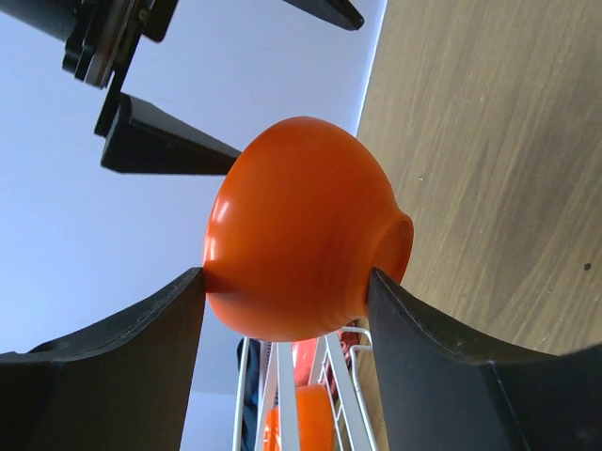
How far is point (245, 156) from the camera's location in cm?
14.2

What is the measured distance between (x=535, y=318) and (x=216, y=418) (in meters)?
0.81

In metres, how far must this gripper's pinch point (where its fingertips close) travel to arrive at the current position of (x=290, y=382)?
0.20

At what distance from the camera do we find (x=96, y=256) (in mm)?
716

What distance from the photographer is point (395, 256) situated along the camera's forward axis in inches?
6.49

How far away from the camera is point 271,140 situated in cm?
14.4

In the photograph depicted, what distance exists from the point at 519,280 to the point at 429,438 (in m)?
0.16

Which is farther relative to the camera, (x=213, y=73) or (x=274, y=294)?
(x=213, y=73)

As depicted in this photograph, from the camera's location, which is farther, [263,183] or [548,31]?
[548,31]

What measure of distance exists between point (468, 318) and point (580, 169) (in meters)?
0.12

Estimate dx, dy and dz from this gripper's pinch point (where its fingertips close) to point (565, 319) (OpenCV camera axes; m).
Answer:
(0.129, 0.023, 0.021)

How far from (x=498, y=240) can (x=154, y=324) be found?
20.7 cm

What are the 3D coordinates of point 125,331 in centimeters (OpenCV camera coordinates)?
(-4.1, 2.3, 8.5)

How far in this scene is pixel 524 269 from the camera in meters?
0.20

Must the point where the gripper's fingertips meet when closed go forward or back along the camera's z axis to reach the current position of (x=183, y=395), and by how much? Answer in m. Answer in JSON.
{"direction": "back", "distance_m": 0.033}

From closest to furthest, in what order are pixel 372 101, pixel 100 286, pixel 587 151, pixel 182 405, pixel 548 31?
pixel 182 405 < pixel 587 151 < pixel 548 31 < pixel 372 101 < pixel 100 286

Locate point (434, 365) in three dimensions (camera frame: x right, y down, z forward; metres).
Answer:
(0.025, 0.026, 0.070)

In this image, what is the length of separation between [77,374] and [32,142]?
719 millimetres

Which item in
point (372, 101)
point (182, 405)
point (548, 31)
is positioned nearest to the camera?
point (182, 405)

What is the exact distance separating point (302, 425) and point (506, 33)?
37.4cm

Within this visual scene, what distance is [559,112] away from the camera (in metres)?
0.19

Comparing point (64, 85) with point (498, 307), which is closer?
point (498, 307)

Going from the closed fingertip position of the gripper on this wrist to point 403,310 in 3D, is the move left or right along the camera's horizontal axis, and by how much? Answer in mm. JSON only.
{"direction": "right", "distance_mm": 33}

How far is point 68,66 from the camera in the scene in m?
0.14

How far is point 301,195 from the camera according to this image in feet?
0.44

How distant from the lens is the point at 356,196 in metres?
0.14

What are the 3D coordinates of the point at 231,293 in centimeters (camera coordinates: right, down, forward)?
(-2.7, 2.4, 14.1)
